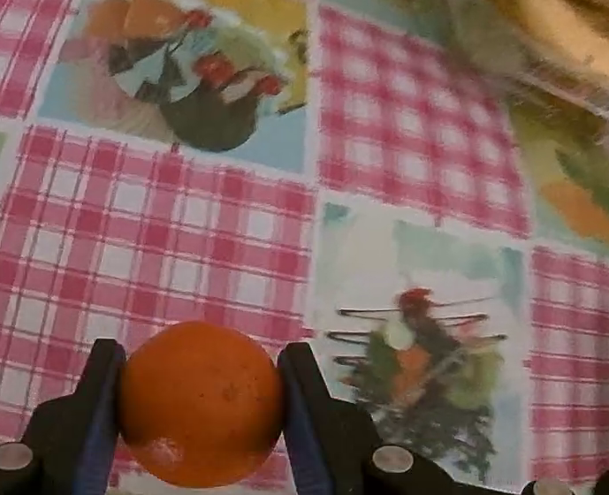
camera-to-spot at (399, 384) distance (centimetres) = 21.5
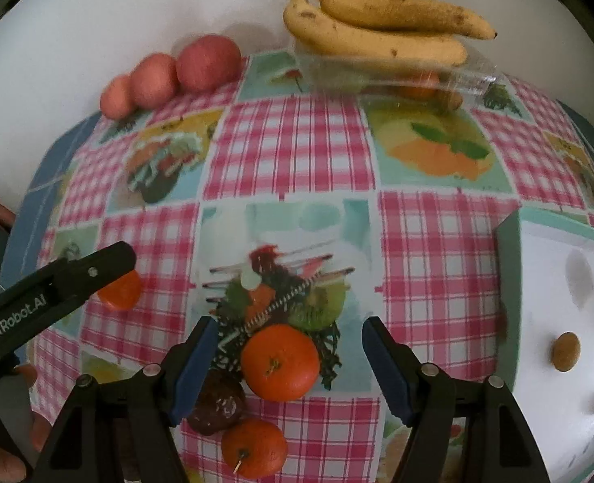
camera-to-spot at (355, 353) distance (centimetres) = 12.3
